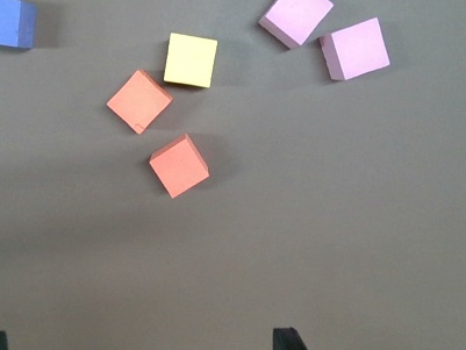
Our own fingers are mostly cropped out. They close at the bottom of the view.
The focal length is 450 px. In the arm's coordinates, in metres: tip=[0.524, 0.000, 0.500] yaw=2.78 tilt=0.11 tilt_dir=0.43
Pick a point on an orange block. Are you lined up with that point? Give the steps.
Orange block: pixel (177, 164)
Where the gripper would land: (185, 153)
Gap right in the picture ≈ -0.010 m
Gap up in the picture ≈ -0.015 m
Picture right, in the arm's axes = (cos(yaw), sin(yaw)) = (cos(2.78), sin(2.78)) = (-0.935, 0.354)
Picture up, in the arm's axes = (-sin(yaw), cos(yaw)) = (-0.354, -0.935)
Move = gap right * picture right + gap up * picture up = -0.010 * (-0.935, 0.354) + (-0.015) * (-0.354, -0.935) = (0.015, 0.010) m
New position = tip + move = (0.524, 0.000) + (0.015, 0.010) = (0.539, 0.010) m
Length of the move = sqrt(0.015^2 + 0.010^2) = 0.018 m
Lined up (within 0.02 m)? 0.018 < 0.02, so yes
